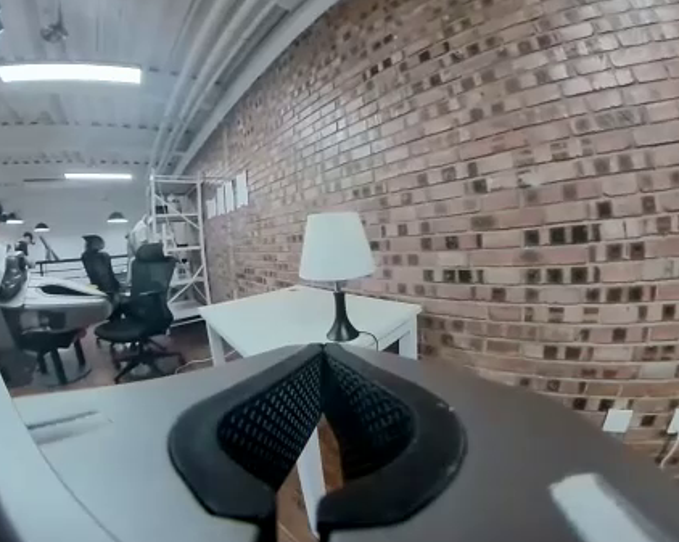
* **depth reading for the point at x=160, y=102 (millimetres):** 2223
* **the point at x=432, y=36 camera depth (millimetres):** 639
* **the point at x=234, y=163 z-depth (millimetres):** 1938
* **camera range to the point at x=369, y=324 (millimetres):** 813
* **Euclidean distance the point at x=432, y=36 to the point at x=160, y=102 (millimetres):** 3446
